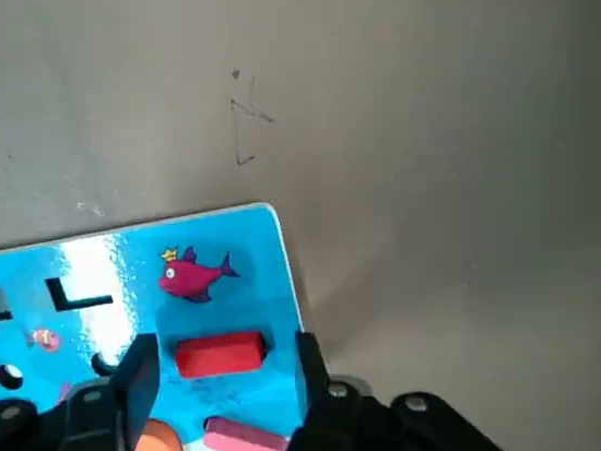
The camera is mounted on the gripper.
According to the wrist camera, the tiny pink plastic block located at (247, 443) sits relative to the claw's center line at 0.040 meters down.
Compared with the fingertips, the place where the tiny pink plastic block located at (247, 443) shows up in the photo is lower.
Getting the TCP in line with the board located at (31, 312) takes 0.080 meters to the left and 0.009 meters up.
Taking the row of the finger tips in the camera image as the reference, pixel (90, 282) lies above it.
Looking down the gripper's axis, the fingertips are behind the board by 0.012 meters.
